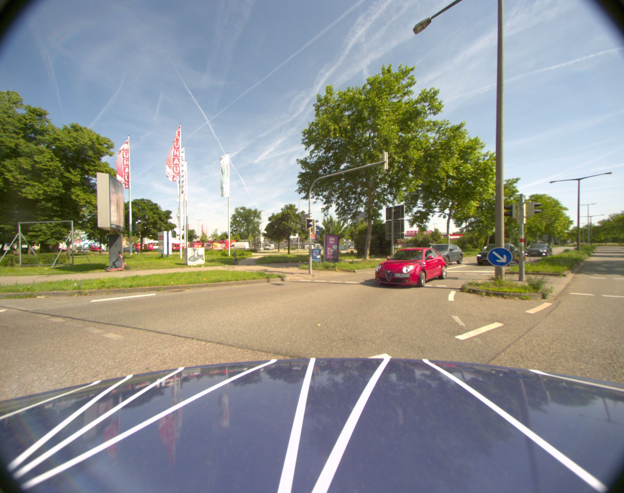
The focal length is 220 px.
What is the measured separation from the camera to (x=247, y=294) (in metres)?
7.81

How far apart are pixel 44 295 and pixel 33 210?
33.8 m

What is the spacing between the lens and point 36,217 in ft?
88.9

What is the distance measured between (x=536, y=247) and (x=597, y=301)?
27.4m

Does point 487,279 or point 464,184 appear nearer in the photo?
point 487,279

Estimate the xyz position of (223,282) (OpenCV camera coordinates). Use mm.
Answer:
(-3728, 1396, 9051)

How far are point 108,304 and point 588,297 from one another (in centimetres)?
1457

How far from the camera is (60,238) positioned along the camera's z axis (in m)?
29.2

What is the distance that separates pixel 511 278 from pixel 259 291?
1137cm

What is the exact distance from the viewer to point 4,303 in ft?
22.2

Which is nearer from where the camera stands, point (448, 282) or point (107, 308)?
point (107, 308)

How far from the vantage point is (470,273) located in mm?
12421

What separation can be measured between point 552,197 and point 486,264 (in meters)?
81.4

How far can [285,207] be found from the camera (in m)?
29.5

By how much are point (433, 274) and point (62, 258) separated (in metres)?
24.5

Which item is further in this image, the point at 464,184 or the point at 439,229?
the point at 439,229

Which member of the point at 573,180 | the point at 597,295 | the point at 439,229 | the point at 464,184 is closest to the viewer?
the point at 597,295

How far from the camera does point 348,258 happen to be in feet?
80.0

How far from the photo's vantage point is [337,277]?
1224cm

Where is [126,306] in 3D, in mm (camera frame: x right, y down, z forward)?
(-5410, 1667, 6346)

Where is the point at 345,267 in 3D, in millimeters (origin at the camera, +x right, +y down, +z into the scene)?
(2070, 1201, 14068)

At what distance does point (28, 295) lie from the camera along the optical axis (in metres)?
7.10

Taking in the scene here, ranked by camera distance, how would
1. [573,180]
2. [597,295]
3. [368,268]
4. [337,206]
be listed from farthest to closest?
[573,180] → [337,206] → [368,268] → [597,295]
